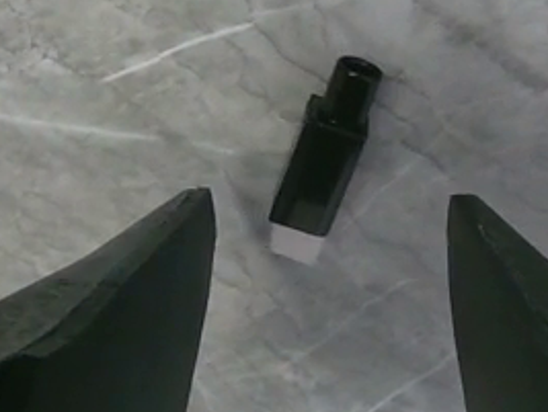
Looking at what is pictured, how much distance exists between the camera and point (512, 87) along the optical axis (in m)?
0.149

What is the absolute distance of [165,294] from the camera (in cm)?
11.6

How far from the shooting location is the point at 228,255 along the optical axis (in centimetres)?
17.5

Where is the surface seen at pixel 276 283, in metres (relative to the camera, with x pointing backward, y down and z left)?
(-0.178, 0.016, -0.001)

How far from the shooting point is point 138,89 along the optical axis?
15.8cm

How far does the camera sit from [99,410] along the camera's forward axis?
0.090 metres

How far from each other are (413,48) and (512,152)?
0.030m

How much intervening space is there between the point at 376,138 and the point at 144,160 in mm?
47

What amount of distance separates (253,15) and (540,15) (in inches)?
2.08

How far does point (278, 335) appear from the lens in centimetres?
18.5

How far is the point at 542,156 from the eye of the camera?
0.511ft

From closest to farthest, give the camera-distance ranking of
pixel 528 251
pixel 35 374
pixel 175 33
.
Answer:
pixel 35 374, pixel 528 251, pixel 175 33

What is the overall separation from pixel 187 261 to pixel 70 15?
0.180 feet

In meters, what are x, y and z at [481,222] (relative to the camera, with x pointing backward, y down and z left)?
(-0.121, 0.002, -0.032)

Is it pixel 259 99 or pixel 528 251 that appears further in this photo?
pixel 259 99

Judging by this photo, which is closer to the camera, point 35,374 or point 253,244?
point 35,374

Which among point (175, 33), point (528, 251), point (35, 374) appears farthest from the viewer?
point (175, 33)

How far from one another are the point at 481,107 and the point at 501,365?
0.234 ft

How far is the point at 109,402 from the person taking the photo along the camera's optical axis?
0.094m

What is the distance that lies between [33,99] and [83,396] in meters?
0.090

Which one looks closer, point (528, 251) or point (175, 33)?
point (528, 251)

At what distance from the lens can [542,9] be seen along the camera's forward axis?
0.141 meters

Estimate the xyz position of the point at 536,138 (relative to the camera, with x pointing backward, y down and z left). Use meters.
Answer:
(-0.154, -0.013, -0.051)
